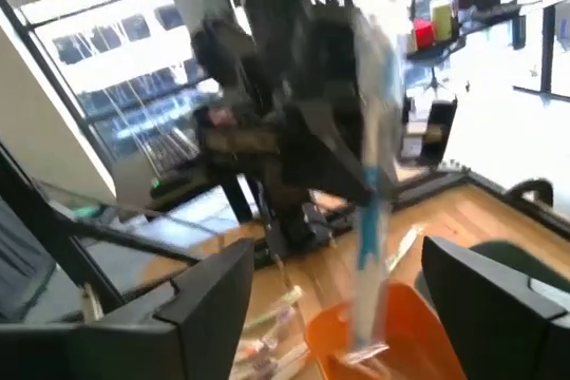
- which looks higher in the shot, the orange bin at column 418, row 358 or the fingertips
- the fingertips
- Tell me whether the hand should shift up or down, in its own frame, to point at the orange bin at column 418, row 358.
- down
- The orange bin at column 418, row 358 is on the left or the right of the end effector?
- right
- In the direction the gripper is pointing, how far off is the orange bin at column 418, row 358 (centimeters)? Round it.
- 22 cm
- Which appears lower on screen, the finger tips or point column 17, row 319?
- point column 17, row 319
